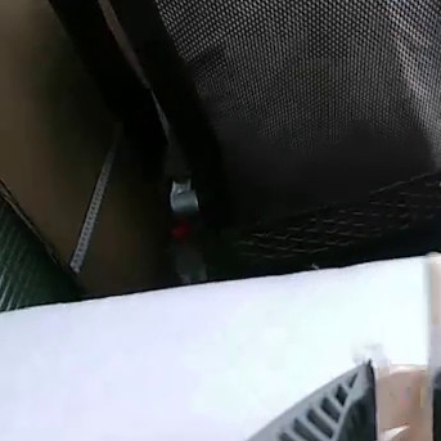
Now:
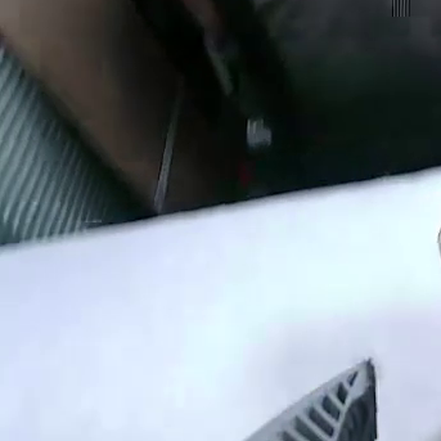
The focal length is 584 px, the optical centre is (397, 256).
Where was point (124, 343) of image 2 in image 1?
out of view
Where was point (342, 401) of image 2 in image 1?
on the gripper
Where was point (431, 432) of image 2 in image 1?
out of view
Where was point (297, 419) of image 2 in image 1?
on the gripper
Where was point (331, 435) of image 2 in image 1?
on the gripper
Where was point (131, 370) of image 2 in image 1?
out of view
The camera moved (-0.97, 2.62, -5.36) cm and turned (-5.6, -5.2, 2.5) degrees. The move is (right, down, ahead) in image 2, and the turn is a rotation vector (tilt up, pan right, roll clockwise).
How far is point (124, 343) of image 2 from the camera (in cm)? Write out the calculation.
Match in image 1: out of view, so can't triangulate
Depth ≈ 35.5 cm
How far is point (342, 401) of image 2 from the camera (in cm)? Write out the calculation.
Match in image 1: it moves with the camera, so can't triangulate
Depth ≈ 11.3 cm
